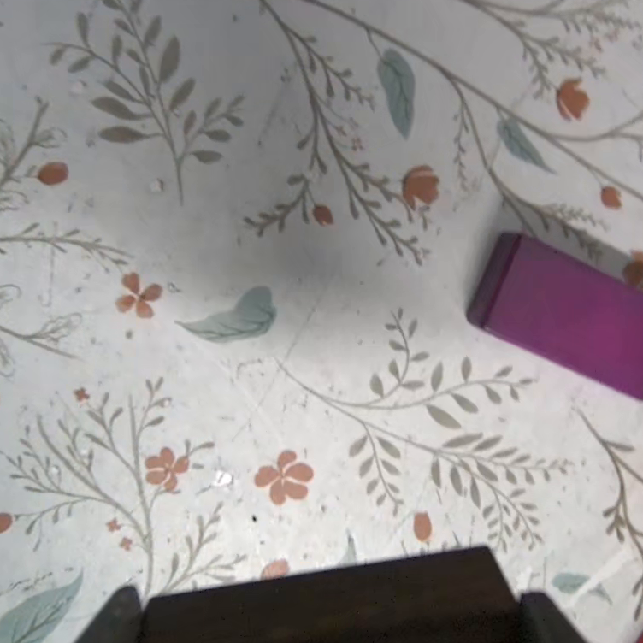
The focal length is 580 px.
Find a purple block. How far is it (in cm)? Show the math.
Position in the image: (549, 303)
Edge pixels: (554, 361), (595, 268)
Size in the image = √((595 - 554)² + (361 - 268)²) = 102 px
Physical size ≈ 2.8 cm
Distance = focal length · physical size / size in the image = 580 · 2.8 / 102 = 15.9 cm
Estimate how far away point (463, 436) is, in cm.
18.6
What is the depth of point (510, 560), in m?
0.194
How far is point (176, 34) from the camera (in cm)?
15.8
